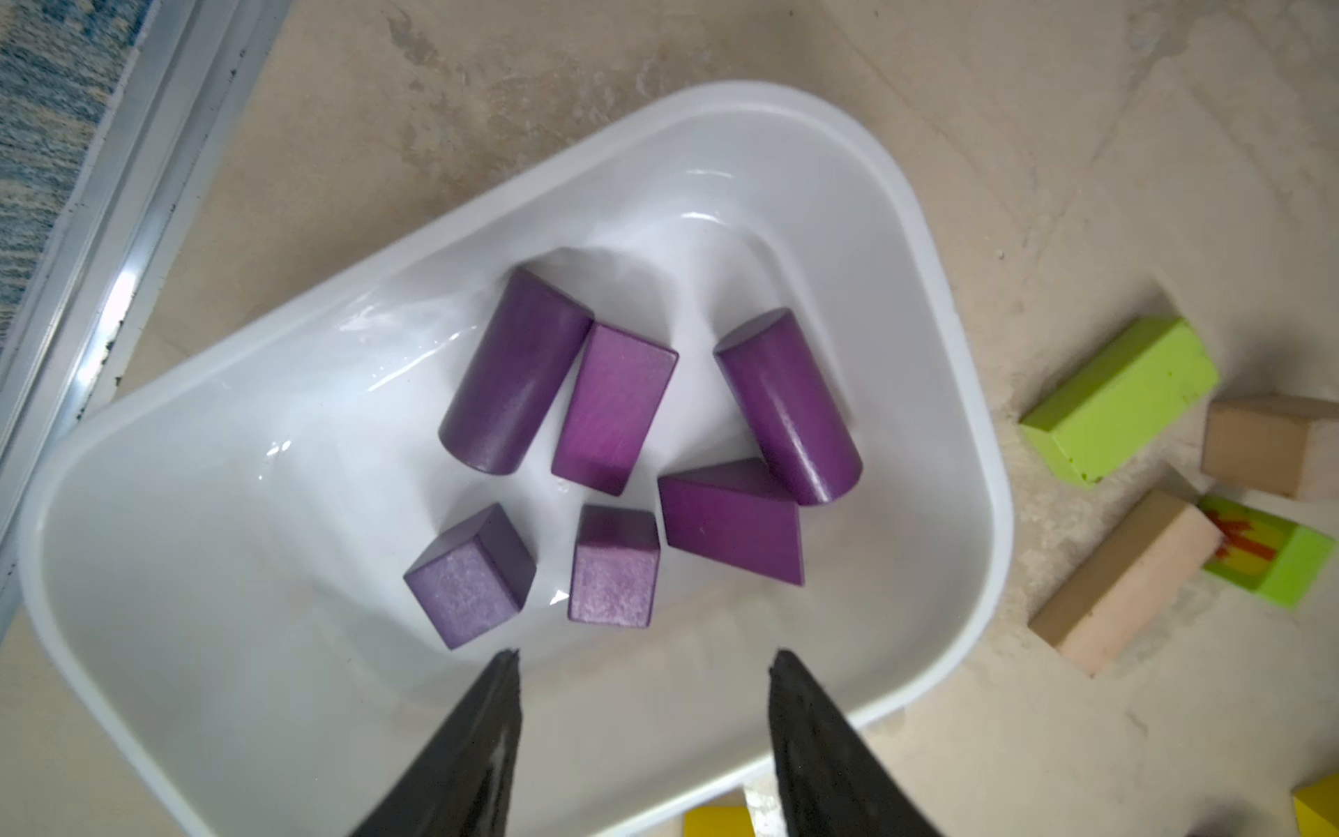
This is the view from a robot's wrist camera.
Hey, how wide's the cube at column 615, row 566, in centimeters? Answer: Probably around 2.9 cm.
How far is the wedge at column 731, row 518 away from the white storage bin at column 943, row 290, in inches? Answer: Somewhere around 3.5 in.
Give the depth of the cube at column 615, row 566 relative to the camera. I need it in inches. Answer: That's 6.2 in.
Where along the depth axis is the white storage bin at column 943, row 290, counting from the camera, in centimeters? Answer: The white storage bin at column 943, row 290 sits about 11.1 cm away.
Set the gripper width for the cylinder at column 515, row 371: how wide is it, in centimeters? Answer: Just about 2.8 cm.
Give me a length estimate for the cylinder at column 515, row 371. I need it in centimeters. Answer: It measures roughly 5.9 cm.
